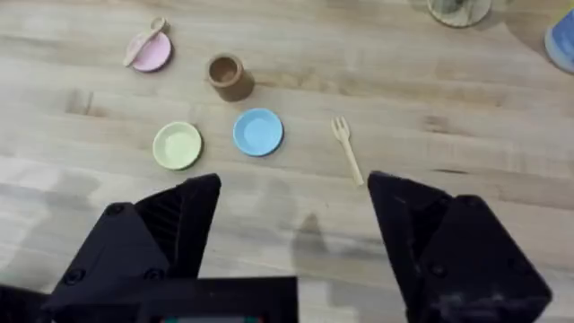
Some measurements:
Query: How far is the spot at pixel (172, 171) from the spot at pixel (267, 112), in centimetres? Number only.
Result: 18.0
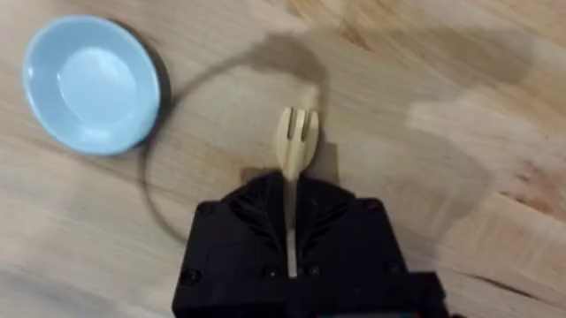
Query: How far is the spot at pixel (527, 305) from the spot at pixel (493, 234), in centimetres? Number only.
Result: 6.5
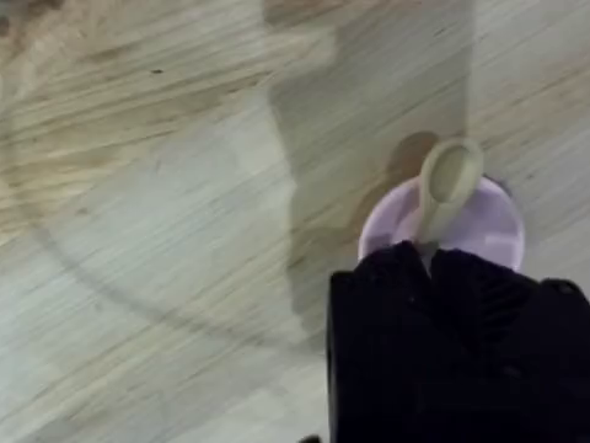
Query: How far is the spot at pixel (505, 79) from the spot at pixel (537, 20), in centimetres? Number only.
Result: 2.6
